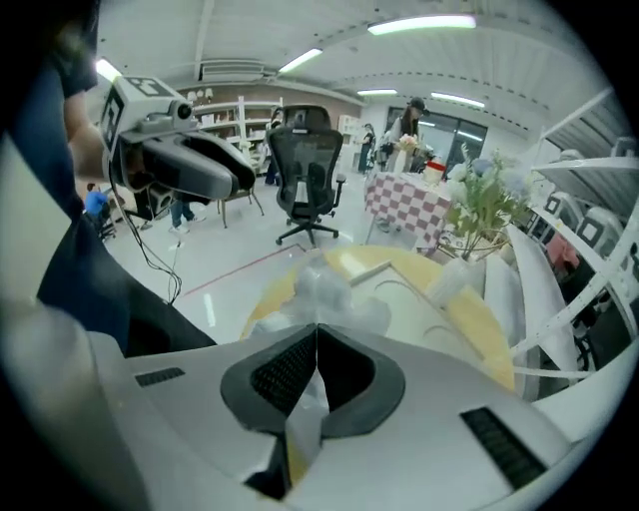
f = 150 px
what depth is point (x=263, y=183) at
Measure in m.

3.253

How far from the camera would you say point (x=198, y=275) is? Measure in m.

1.177

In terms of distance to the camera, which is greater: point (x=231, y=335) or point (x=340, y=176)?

point (x=340, y=176)

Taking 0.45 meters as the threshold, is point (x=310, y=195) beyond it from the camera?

Yes.

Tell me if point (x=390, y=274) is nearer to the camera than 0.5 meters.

Yes.

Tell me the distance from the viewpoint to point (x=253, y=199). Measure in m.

2.512

